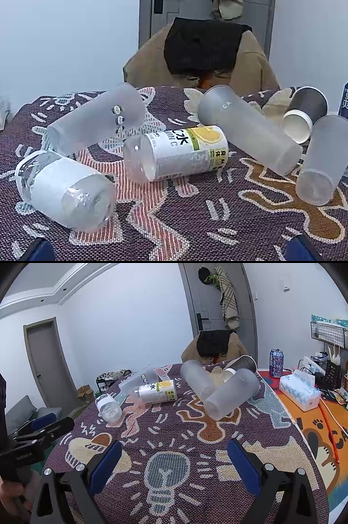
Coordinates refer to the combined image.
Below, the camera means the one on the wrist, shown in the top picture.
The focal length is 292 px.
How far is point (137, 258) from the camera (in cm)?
27.1
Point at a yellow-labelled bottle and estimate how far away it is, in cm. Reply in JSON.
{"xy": [176, 151], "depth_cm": 36.0}
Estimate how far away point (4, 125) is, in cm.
165.1
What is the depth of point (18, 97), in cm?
171.9
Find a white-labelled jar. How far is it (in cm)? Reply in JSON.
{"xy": [65, 187], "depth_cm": 27.1}
